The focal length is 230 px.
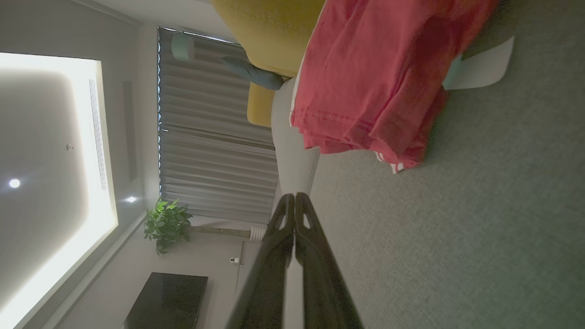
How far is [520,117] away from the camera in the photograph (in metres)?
0.11

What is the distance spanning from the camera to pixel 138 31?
10.079ft

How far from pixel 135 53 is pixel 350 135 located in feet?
13.86

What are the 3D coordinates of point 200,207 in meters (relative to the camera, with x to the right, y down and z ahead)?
(-1.764, 0.468, 4.285)

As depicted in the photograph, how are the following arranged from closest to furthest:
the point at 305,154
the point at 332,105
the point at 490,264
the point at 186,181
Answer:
the point at 490,264
the point at 332,105
the point at 305,154
the point at 186,181

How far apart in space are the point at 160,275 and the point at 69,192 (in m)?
1.40

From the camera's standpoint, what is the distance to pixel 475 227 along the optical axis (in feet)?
0.41

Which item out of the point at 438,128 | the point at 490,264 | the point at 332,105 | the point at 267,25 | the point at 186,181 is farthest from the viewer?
the point at 186,181

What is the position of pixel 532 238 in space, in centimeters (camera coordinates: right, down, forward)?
(11.1, 2.6, 9.9)

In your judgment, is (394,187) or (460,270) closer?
(460,270)

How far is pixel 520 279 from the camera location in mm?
102

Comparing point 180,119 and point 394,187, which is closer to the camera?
point 394,187

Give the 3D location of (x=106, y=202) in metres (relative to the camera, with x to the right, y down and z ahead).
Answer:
(-2.481, 0.259, 2.930)

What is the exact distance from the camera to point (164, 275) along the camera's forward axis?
287.7 centimetres

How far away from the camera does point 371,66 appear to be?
0.14 m

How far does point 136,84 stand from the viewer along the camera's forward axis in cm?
333.3

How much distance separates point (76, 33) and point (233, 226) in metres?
3.30

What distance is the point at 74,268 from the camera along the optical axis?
2.46 metres

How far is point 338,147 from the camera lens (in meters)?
0.19

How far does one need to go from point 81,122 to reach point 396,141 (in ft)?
10.72

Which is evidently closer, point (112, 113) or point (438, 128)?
point (438, 128)

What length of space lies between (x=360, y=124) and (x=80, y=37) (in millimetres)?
3308

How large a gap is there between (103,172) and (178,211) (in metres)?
1.10
